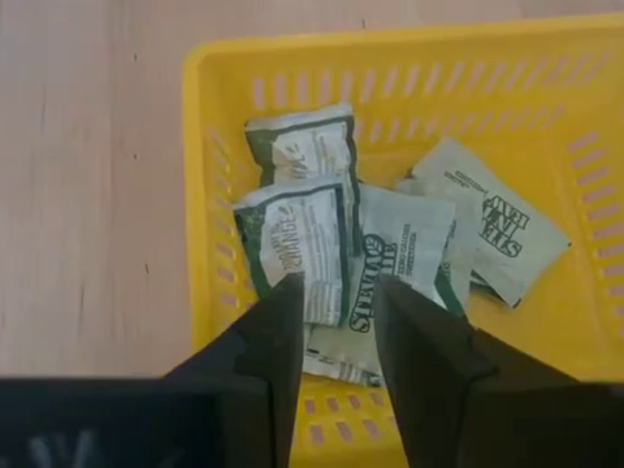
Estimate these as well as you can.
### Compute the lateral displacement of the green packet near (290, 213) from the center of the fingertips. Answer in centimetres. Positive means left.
1.3

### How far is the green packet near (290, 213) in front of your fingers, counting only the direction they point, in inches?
1.2

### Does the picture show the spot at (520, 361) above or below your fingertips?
below

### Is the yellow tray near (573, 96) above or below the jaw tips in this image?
above

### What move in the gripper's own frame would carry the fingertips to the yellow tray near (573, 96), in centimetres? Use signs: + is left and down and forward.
[-8.8, -4.9, 6.1]

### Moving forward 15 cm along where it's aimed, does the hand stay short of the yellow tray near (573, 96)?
no

